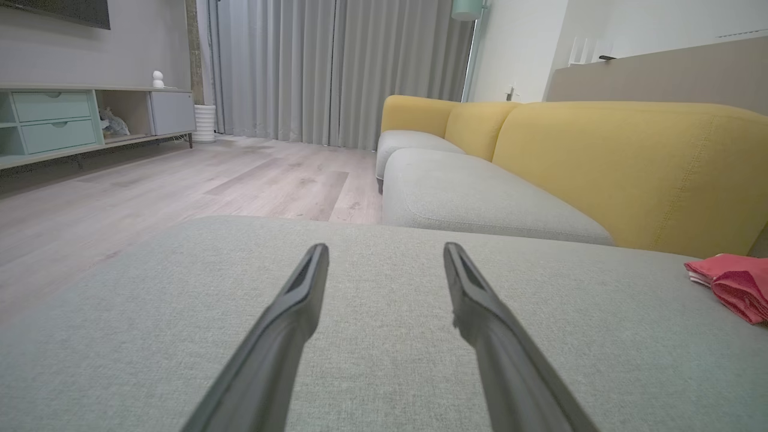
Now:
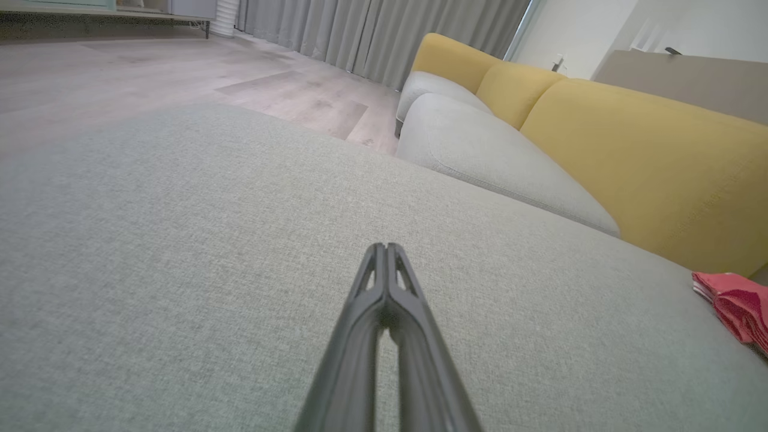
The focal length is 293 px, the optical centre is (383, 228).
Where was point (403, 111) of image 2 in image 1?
[381, 170]
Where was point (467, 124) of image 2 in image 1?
[438, 171]
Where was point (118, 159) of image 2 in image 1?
[112, 300]
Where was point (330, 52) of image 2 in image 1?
[305, 132]
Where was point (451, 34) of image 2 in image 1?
[409, 91]
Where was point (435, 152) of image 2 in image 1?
[412, 206]
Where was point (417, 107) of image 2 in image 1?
[391, 165]
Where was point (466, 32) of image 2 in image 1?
[422, 86]
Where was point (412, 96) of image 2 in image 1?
[386, 155]
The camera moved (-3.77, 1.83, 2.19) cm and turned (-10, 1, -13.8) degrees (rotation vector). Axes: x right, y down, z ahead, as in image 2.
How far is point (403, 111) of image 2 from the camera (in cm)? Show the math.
In image 1: (381, 170)
Lens distortion: small
With the camera's turn undone = (381, 170) rotated by (10, -1, 13.8) degrees = (397, 116)
Parallax in x = 397 - 403 = -6 px, too small to triangulate
Estimated depth ~ 179.7 cm
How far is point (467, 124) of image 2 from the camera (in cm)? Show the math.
In image 1: (438, 171)
Lens distortion: small
With the camera's turn undone = (438, 171) rotated by (10, -1, 13.8) degrees = (454, 132)
Parallax in x = 454 - 467 = -13 px
Pixels from centre = 454 - 383 = 71 px
Depth = (focal length * move right - pixels from centre * move ahead) / parallax = (293 * (-3.77) - 71 * 2.19) / (-13) = (-1104.61 - 155.49) / (-13) = -1260.1 / (-13) = 96.9 cm
